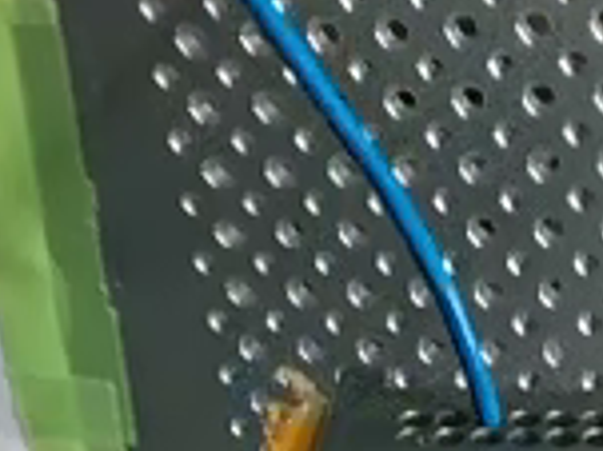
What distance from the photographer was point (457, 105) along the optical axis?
0.338 meters

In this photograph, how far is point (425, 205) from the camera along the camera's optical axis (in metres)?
0.353

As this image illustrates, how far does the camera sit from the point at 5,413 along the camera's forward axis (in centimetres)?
43.8

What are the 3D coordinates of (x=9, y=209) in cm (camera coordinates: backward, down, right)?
(-40.3, -0.4, -9.0)

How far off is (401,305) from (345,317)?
1.9 centimetres

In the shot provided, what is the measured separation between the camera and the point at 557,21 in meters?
0.318

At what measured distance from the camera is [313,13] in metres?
0.342

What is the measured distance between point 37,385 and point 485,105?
0.621ft

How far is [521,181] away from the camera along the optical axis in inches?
13.35

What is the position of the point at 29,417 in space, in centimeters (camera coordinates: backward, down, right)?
(-43.5, 6.7, -9.2)

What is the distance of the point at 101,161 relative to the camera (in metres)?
0.384

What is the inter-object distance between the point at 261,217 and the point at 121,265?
5.3 cm

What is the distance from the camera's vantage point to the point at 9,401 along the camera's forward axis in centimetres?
43.5

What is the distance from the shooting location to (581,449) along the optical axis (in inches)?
4.66

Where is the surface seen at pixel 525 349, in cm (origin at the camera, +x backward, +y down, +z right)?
(-35.9, 3.8, 6.7)

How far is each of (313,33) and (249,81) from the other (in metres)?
0.025
